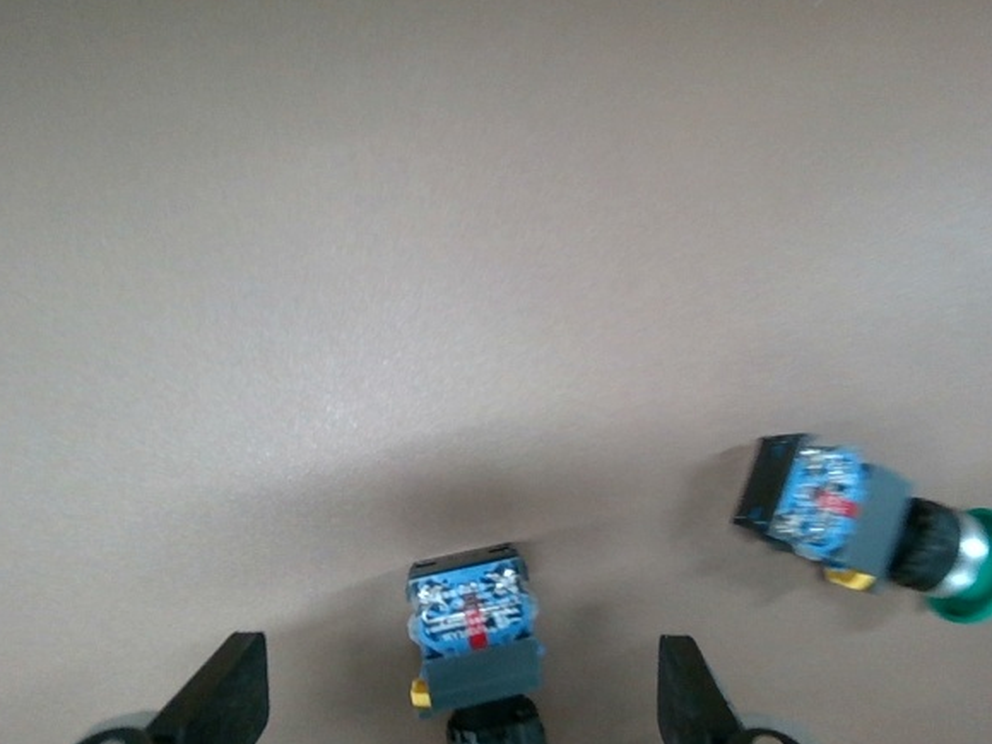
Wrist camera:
**Question:** Does the hand have to go higher or lower in its camera image to point at the red-capped button at (476, 655)?
**Answer:** down

**Question:** Compute the lateral displacement of the red-capped button at (476, 655) from the center of the fingertips.
**Answer:** right 2 mm

